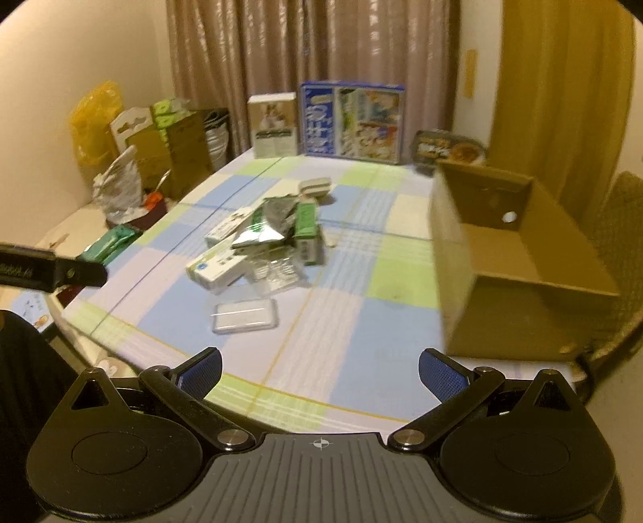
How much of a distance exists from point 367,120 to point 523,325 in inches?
25.88

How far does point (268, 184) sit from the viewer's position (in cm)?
71.1

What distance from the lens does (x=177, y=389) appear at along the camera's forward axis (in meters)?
0.074

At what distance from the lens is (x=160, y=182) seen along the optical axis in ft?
3.960

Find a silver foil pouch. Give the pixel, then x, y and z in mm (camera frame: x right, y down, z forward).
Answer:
(263, 227), at (-91, -79, 467)

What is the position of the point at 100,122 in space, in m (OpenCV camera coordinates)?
(-1.166, -0.824, 1.112)

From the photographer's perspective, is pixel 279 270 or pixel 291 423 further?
pixel 279 270

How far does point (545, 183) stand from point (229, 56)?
177.5 cm

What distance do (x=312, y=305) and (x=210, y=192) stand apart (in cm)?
45.9

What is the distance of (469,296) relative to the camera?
0.270m

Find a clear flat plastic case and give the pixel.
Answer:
[246, 316]

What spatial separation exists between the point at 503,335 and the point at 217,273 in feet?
1.274

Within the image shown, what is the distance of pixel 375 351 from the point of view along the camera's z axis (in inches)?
13.78

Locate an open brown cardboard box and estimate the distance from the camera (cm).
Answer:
(519, 262), 47.0 cm

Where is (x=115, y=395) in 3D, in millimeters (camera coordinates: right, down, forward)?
(-54, 31, 62)

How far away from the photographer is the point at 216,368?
0.116 m

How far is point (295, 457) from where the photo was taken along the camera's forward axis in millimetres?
51

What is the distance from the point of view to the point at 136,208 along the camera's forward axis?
3.655 ft

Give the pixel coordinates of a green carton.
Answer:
[306,231]

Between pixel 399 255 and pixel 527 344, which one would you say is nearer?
pixel 527 344

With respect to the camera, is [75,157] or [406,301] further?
[75,157]
